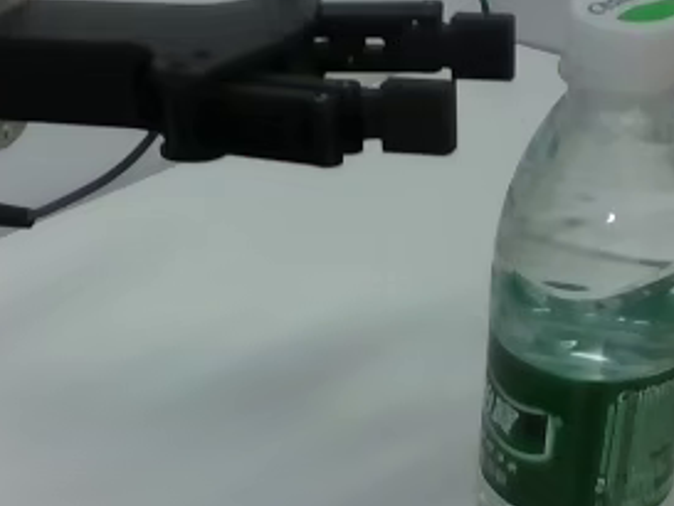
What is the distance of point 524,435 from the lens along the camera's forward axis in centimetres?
41.8

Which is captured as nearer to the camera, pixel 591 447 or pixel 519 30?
pixel 591 447

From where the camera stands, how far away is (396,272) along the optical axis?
69.5 cm

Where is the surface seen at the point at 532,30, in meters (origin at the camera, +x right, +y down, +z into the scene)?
(0.122, -0.139, 0.937)

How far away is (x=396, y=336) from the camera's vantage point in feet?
2.084

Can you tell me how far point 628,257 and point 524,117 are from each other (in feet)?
1.512

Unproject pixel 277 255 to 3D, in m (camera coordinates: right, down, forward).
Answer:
(-0.030, 0.001, 0.750)

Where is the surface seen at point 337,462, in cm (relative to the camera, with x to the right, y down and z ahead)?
(0.0, 7.9, 55.5)

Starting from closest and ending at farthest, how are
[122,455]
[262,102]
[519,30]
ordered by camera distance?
[262,102]
[122,455]
[519,30]

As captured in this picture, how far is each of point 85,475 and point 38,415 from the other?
0.069 metres

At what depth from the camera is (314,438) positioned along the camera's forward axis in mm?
577

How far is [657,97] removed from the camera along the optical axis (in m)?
0.375

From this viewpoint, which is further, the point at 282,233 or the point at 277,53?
the point at 282,233

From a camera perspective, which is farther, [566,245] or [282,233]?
[282,233]

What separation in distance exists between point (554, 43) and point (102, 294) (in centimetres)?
33.0

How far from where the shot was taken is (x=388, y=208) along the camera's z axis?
769 mm

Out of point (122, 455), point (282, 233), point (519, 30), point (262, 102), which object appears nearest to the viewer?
point (262, 102)

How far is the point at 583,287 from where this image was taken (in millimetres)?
389

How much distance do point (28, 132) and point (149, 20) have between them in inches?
19.86

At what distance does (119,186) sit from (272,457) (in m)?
0.379

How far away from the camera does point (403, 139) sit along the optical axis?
1.321 ft

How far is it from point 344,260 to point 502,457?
0.300m

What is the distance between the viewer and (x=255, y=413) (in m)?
0.606
